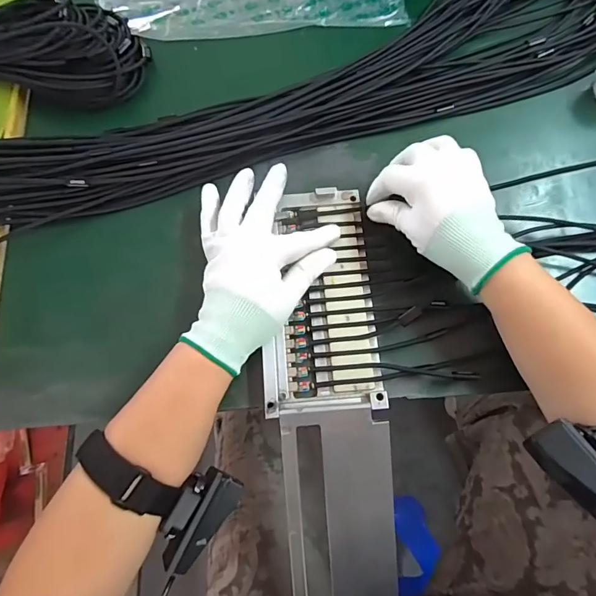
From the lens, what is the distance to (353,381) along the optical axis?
35.7 centimetres

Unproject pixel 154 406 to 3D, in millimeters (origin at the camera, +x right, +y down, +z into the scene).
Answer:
(-99, 74, 297)

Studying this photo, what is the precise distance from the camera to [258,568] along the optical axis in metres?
0.453

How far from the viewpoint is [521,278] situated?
1.010 feet

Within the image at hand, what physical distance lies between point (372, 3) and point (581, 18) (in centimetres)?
22.9

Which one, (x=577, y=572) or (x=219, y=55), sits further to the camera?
(x=219, y=55)

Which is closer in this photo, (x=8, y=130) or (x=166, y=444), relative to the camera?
(x=166, y=444)

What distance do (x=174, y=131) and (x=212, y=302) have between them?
182mm

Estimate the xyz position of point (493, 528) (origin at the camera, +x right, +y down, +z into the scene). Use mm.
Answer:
(172, 202, 375)

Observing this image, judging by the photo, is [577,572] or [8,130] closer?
[577,572]

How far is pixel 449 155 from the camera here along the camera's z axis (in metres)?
0.356

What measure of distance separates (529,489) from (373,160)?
0.325 metres

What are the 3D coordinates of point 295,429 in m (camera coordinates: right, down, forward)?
(-0.002, 0.105, 0.344)

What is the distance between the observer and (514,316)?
315mm

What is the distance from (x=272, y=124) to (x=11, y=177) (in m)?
0.246

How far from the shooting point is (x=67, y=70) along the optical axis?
43.7cm

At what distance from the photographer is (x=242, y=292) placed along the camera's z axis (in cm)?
34.4

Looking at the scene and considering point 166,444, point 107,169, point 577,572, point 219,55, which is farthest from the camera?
point 219,55

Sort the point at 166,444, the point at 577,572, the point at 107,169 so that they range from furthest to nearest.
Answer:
the point at 107,169
the point at 577,572
the point at 166,444

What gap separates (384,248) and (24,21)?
40.3 centimetres

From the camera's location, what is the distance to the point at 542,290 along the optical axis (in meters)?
0.307

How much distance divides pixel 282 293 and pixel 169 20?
35.0 cm

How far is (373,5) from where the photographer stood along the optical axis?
1.542 ft
